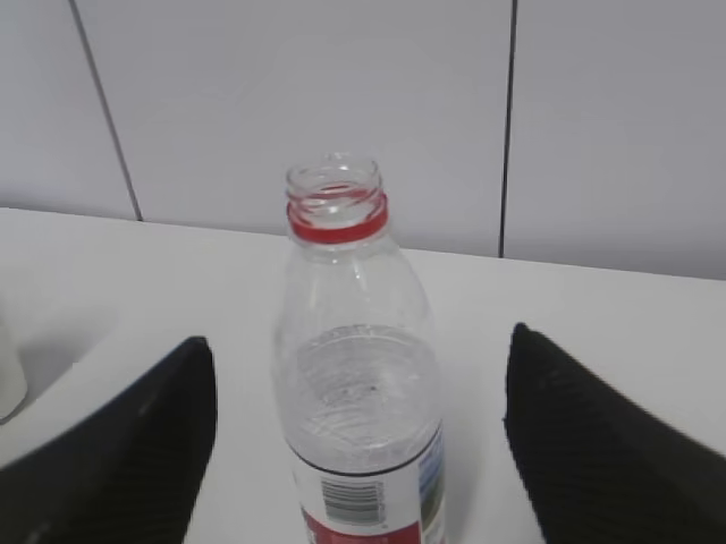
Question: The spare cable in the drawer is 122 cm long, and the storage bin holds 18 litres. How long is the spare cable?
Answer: The spare cable is 122 cm long.

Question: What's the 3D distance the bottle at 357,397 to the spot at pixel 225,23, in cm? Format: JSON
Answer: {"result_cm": 41.9}

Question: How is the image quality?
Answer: The image is a bit soft and grainy, but the main shapes are easy to make out.

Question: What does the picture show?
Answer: It shows a clear plastic bottle without a cap on a white surface, between two dark gripper fingers.

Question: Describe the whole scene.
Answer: A clear, uncapped plastic bottle with a red ring around its neck stands on a white surface. Two dark gripper fingers reach in from the lower left and right, and a plain pale grey panelled background is behind. Part of a white object shows at the left edge.

